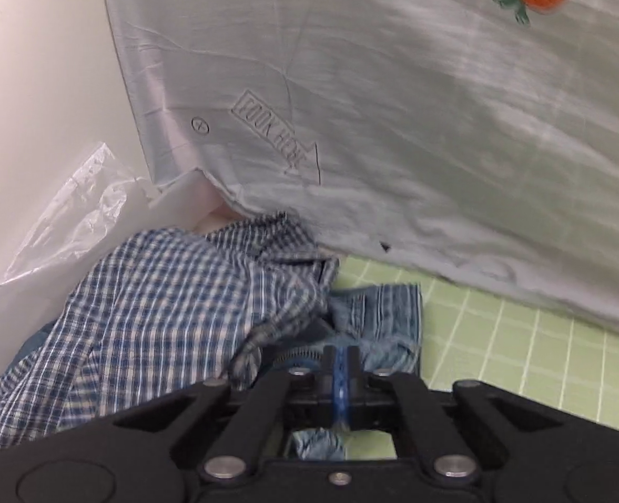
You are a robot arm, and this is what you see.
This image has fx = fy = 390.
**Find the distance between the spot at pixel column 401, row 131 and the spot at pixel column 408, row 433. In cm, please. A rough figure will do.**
approx 31 cm

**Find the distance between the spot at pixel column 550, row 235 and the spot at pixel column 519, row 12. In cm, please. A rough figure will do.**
approx 19 cm

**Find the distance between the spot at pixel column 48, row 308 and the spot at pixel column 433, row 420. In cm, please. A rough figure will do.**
approx 43 cm

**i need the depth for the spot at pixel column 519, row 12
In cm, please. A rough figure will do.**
The depth is 20 cm.

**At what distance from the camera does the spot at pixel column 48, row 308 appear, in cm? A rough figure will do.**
36 cm from the camera.

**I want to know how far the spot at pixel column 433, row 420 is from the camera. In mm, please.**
Roughly 71 mm.

